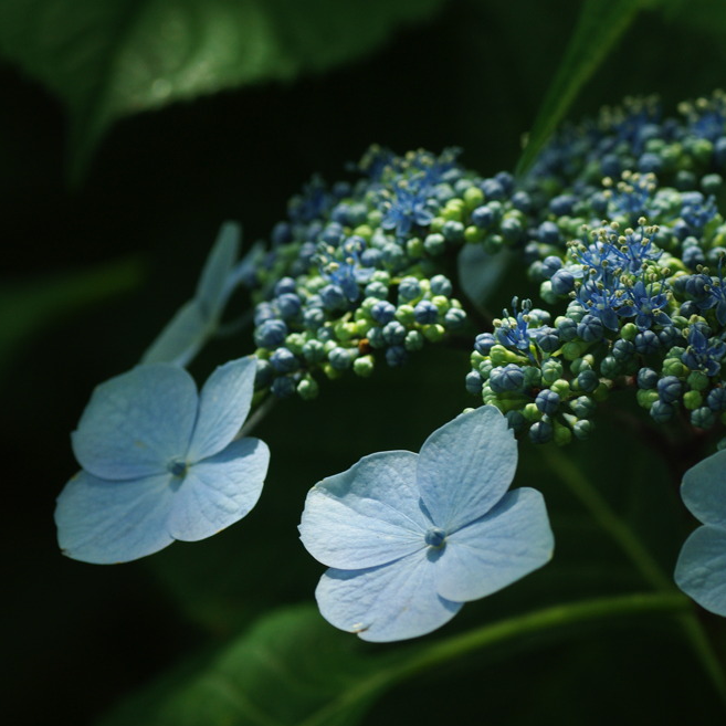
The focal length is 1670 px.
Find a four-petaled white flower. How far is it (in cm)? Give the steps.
Position in the image: (424, 530)
Edges: (316, 595), (515, 470)
Size in the image = √((515 - 316)² + (595 - 470)²) = 235 px
True size ≈ 3.0 cm
Depth = focal length × true size / size in the image = 1670 × 3.0 / 235 = 21.3 cm
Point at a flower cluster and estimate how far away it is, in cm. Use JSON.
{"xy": [642, 344], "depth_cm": 21.5}
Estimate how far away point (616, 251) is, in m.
0.220
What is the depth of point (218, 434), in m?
0.234
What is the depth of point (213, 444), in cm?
23.4
